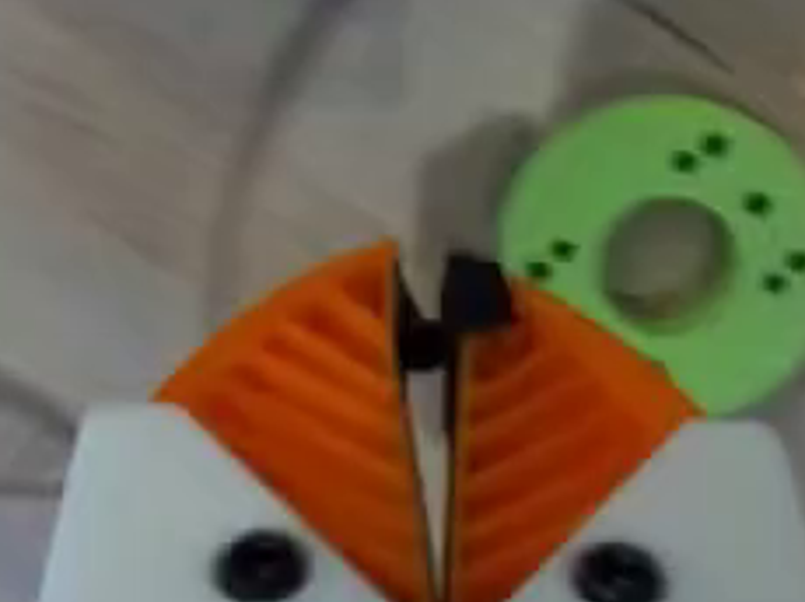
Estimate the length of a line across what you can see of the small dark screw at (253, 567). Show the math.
Physical size ≈ 1.1 cm
Edge pixels: (215, 567), (309, 567)
Size in the image = 309 - 215 = 94 px
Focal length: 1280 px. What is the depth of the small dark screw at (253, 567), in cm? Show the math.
Depth = focal length × physical size / size in the image = 1280 × 1.1 / 94 = 15.0 cm
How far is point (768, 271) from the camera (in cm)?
33.6
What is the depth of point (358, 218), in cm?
36.1
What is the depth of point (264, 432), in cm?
16.2
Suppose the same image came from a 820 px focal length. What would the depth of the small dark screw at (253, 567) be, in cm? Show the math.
Depth = focal length × physical size / size in the image = 820 × 1.1 / 94 = 9.6 cm
